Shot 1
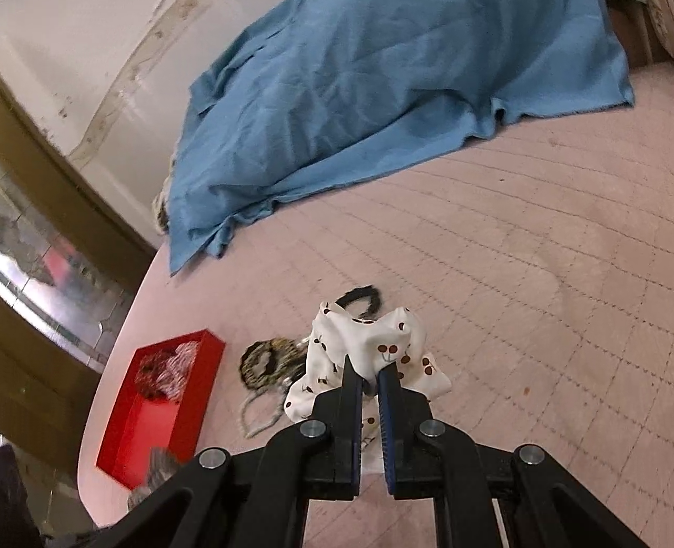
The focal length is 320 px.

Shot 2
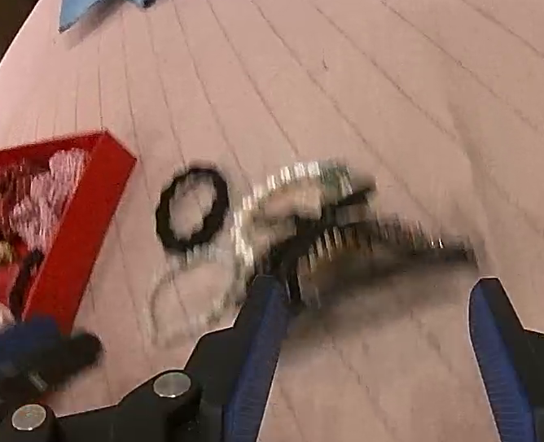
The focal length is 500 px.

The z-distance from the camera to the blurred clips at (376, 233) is 189 mm.
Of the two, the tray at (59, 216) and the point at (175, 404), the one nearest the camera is the point at (175, 404).
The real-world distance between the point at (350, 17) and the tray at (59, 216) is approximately 248 mm.
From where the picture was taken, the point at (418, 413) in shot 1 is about 81 mm away.
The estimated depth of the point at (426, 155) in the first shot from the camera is 422 mm.
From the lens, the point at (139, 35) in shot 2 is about 485 mm away.
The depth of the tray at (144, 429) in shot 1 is 391 mm.
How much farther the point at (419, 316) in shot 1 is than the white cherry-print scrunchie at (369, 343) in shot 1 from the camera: 161 mm.
